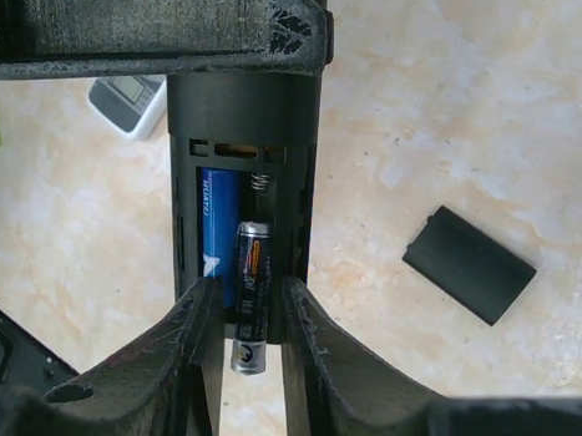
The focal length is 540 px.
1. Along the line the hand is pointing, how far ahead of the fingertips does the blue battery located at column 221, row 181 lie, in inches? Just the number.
0.6
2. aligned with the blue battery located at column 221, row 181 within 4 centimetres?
Yes.
